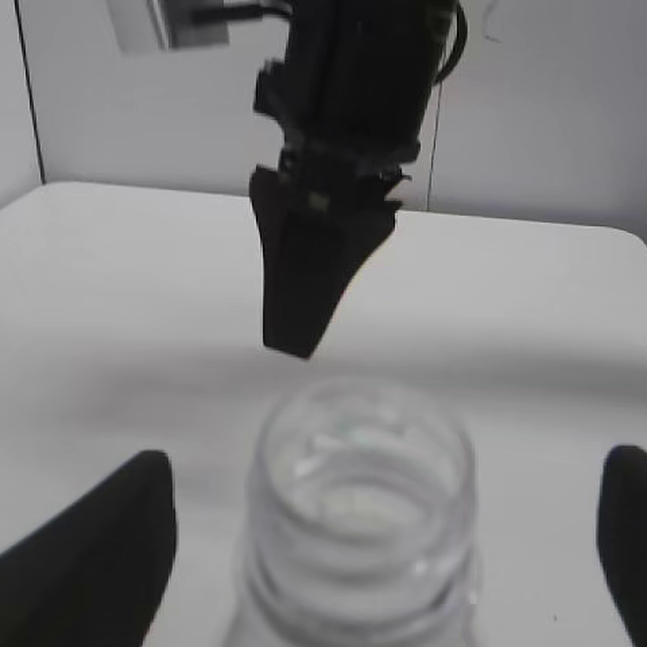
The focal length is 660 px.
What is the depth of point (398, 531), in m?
0.295
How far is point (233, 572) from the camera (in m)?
0.272
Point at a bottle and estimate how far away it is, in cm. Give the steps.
Location: (360, 542)
Edges: (247, 513), (475, 513)
Span in pixels = 475 - 247 = 228 px
Actual span: about 10.4 cm
Depth = focal length * actual span / span in pixels = 660 * 10.4 / 228 = 30.1 cm
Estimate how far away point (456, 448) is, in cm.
34.8
